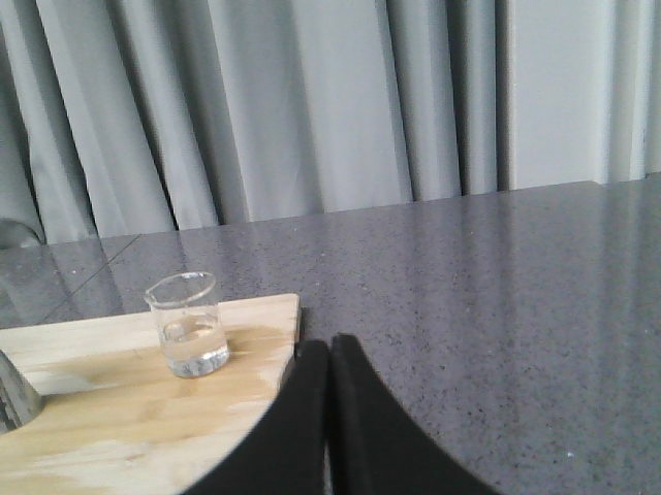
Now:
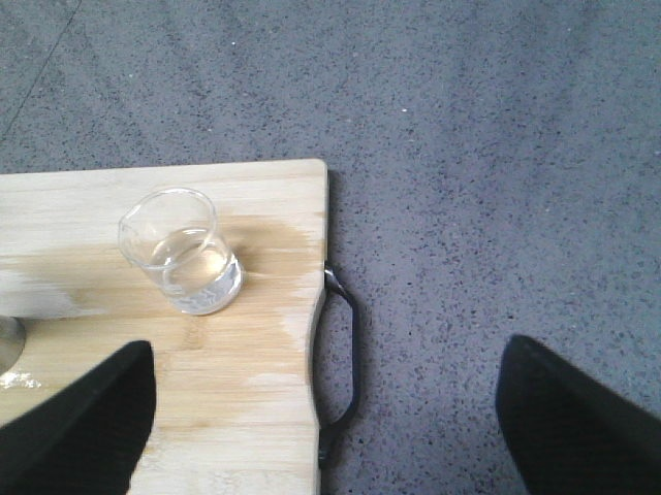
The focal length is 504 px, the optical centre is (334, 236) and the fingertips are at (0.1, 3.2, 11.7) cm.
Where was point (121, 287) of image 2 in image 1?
[131, 370]
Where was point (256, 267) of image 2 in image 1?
[241, 349]
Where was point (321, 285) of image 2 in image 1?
[291, 353]
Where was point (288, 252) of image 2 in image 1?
[267, 338]
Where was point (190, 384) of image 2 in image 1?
[180, 415]
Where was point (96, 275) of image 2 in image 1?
[112, 366]
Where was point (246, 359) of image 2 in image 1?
[228, 396]
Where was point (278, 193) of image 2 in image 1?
[263, 311]
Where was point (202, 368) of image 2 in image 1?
[191, 405]
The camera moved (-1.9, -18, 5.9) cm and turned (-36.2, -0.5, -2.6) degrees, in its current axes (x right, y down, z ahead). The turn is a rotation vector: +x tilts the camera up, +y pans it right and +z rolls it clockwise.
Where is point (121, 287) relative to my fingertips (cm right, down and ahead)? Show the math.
In image 1: (131, 370)
Lens distortion: small
Without the rotation = (131, 370) rotated by (36.2, 0.5, 2.6) degrees = (129, 29)
Shift in y = 29 - 287 = -258 px
Pixels from centre = 29 - 236 = -207 px
Depth = (focal length × move down - pixels from centre × move ahead) / shift = (504 × (-18) - (-207) × 5.9) / (-258) = (-9072 - (-1221.3)) / (-258) = -7850.7 / (-258) = 30.4 cm
Right of the camera ≈ -12.7 cm
Down from the camera ≈ 3.0 cm
Offset = (right, down, depth) - fingertips = (-12.7, 3.0, 30.4) - (0.1, 3.2, 11.7) = (-12.8, -0.2, 18.7) cm
Between the fingers? no
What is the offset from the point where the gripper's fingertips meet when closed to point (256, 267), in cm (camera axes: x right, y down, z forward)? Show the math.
In image 1: (241, 349)
Lens distortion: small
Without the rotation = (241, 349) rotated by (36.2, 0.5, 2.6) degrees = (242, 12)
Shift in y = 12 - 267 = -255 px
Pixels from centre = 12 - 236 = -224 px
Depth = (focal length × move down - pixels from centre × move ahead) / shift = (504 × (-18) - (-224) × 5.9) / (-255) = (-9072 - (-1321.6)) / (-255) = -7750.4 / (-255) = 30.4 cm
Right of the camera = (x - centre x) × depth / focal length = (256 - 334) × 30.4 / 504 = -4.7 cm
Down from the camera = (y - centre y) × depth / focal length = (267 - 236) × 30.4 / 504 = 1.9 cm
Offset = (right, down, depth) - fingertips = (-4.7, 1.9, 30.4) - (0.1, 3.2, 11.7) = (-4.8, -1.3, 18.7) cm
Between the fingers? no
